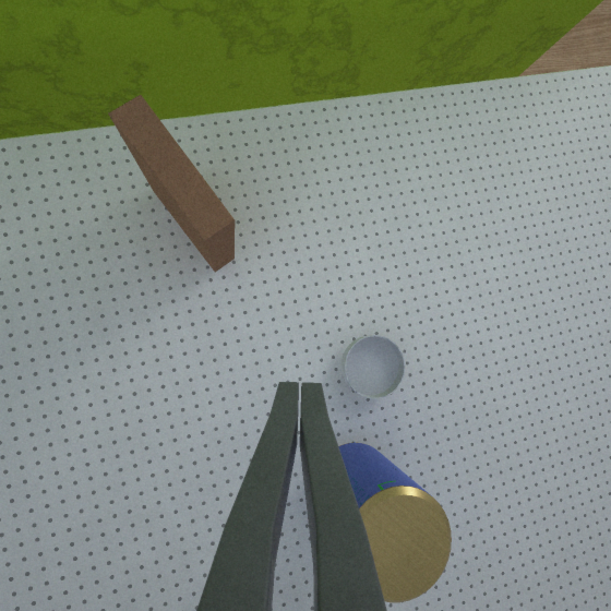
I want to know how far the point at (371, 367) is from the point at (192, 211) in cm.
22.2
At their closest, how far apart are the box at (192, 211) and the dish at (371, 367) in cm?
13.3
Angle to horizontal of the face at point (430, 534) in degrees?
0
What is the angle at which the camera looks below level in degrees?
79
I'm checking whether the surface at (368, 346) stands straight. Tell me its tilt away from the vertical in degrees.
90
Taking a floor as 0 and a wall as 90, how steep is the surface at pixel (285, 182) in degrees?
0
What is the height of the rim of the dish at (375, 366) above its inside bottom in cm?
1.1
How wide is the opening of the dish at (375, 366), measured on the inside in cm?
5.6
